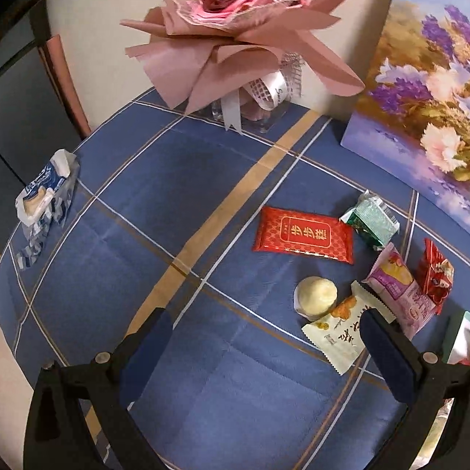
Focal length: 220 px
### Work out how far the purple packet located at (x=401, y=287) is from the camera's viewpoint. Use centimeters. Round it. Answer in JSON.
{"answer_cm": 21}

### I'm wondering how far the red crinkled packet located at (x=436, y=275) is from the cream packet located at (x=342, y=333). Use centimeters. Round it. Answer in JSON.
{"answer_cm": 14}

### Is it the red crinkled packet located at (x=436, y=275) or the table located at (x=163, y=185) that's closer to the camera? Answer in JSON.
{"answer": "red crinkled packet"}

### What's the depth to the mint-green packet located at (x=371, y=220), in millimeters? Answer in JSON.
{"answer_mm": 251}

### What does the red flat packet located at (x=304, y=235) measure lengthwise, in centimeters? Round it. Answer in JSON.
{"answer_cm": 12}

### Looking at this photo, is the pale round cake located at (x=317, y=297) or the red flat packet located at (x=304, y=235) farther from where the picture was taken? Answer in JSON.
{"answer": "red flat packet"}

